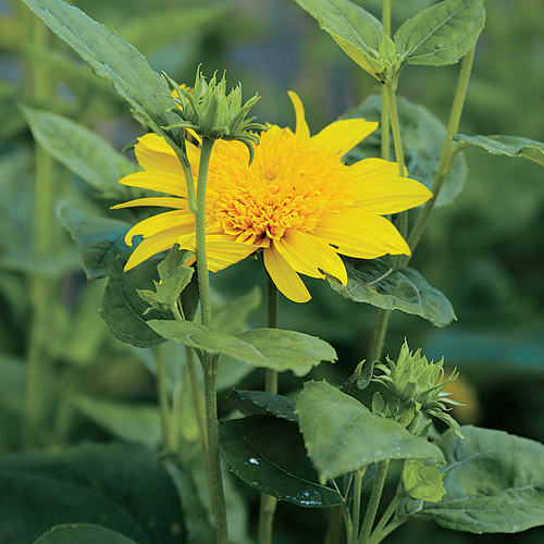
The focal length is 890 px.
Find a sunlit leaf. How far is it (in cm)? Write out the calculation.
Position in the image: (351, 433)
Edge pixels: (296, 412), (441, 461)
Apparent size = √((441 - 296)² + (461 - 412)²) = 153 px
Real size ≈ 3.8 cm
Distance = focal length × real size / apparent size = 890 × 3.8 / 153 = 22.1 cm
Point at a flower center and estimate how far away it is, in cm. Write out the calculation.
Position in the image: (274, 187)
Edge pixels: (208, 197), (347, 175)
Apparent size = √((347 - 208)² + (197 - 175)²) = 141 px
Real size ≈ 4.3 cm
Distance = focal length × real size / apparent size = 890 × 4.3 / 141 = 27.1 cm
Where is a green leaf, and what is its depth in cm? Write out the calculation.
Position in the image: (252, 346)
Edge pixels: (150, 326), (335, 357)
Apparent size = √((335 - 150)² + (357 - 326)²) = 188 px
Real size ≈ 4.8 cm
Distance = focal length × real size / apparent size = 890 × 4.8 / 188 = 22.7 cm
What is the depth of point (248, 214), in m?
0.263
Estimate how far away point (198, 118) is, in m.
0.231
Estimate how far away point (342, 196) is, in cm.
27.1
